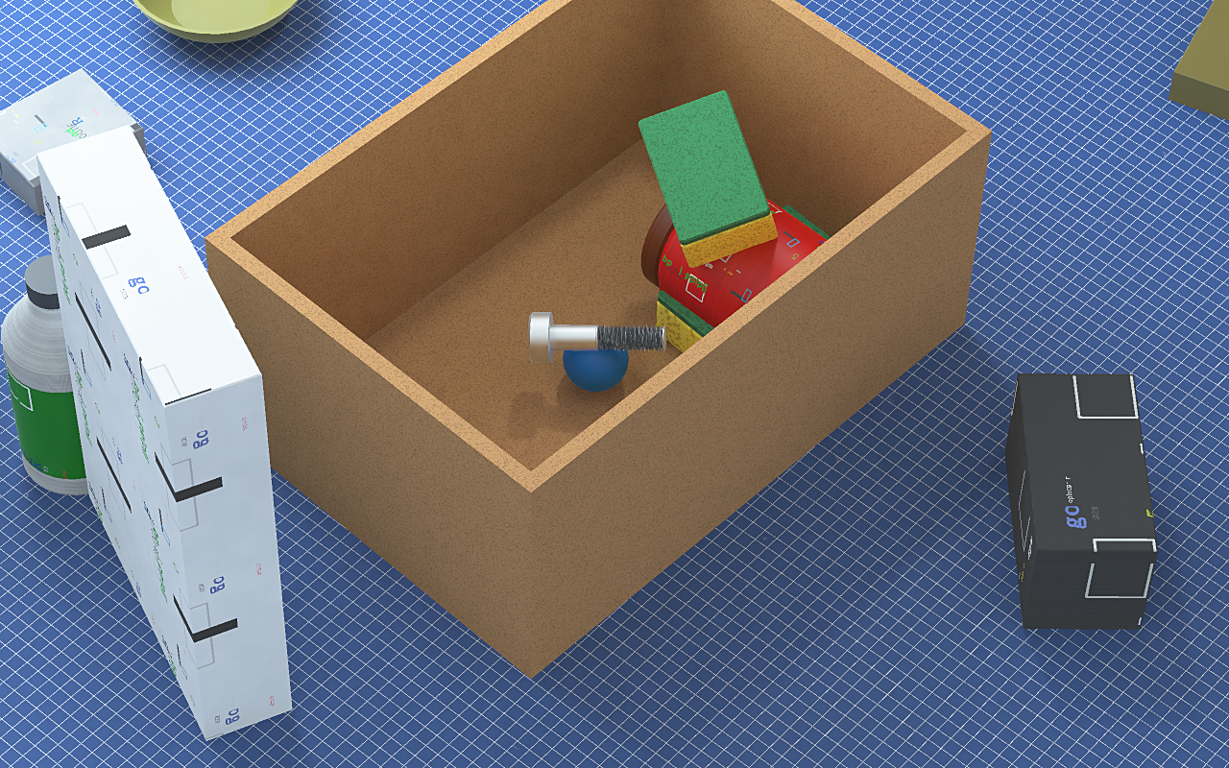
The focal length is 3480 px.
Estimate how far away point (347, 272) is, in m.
2.08
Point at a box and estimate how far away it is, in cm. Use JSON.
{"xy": [169, 429], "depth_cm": 173.8}
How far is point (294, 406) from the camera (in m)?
2.00
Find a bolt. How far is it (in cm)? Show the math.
Position in the image: (587, 337)
Endpoints: (528, 337), (665, 337)
Size in pixels = 665 − 528 = 137 px
Physical size ≈ 8.2 cm
Depth = focal length × physical size ÷ size in pixels = 3480 × 8.2 ÷ 137 = 208.3 cm
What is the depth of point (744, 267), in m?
2.07
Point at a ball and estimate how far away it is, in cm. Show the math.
Position in the image: (595, 368)
Endpoints: (565, 370), (626, 370)
Size in pixels = 626 − 565 = 61 px
Physical size ≈ 3.7 cm
Depth = focal length × physical size ÷ size in pixels = 3480 × 3.7 ÷ 61 = 211.1 cm
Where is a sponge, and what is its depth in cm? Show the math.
Position in the image: (708, 179)
Endpoints: (681, 106), (734, 253)
Size in pixels = √((734 − 681)² + (253 − 106)²) = 156 px
Physical size ≈ 9.4 cm
Depth = focal length × physical size ÷ size in pixels = 3480 × 9.4 ÷ 156 = 209.7 cm
